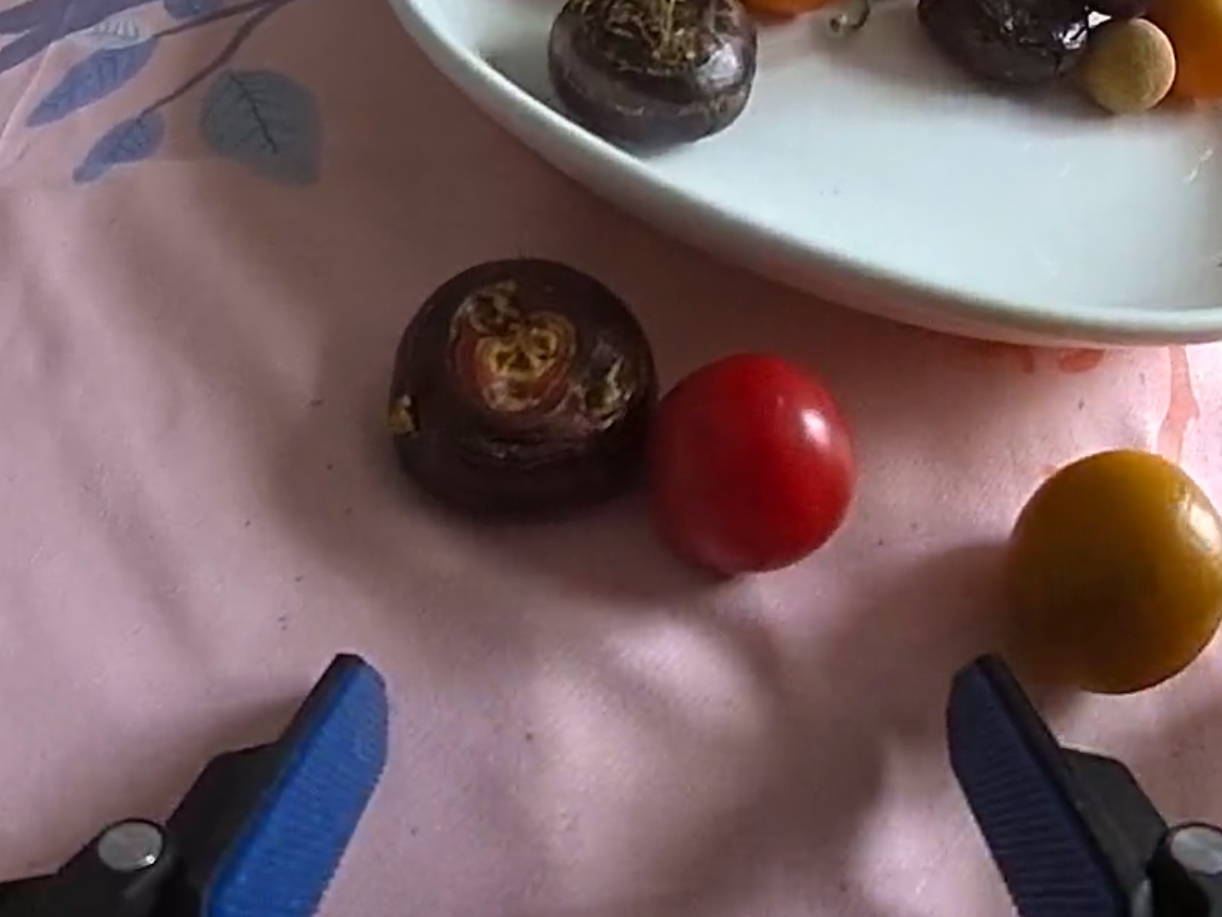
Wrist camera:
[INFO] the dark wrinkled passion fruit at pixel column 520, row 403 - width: 1.6 inches
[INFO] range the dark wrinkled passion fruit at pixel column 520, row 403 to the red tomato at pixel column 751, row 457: 1.3 inches
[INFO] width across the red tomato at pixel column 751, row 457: 1.1 inches
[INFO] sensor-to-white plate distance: 6.9 inches
